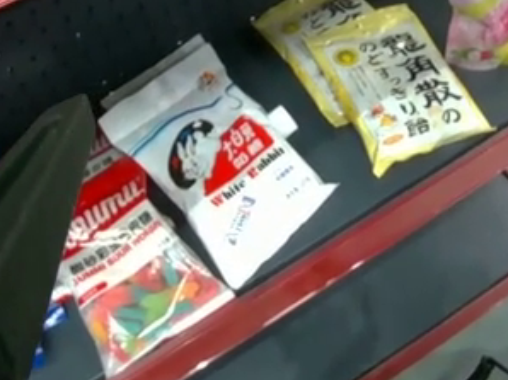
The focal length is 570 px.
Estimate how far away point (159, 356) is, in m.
0.489
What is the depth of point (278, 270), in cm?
51.8
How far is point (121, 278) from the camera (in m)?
0.499
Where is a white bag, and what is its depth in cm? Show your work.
Position in the image: (190, 125)
Opposite edges: (154, 80), (286, 241)
Size in pixels = √((286 − 154)² + (241 − 80)²) = 208 px
True size ≈ 21.0 cm
Depth = focal length × true size / size in pixels = 570 × 21.0 / 208 = 57.5 cm
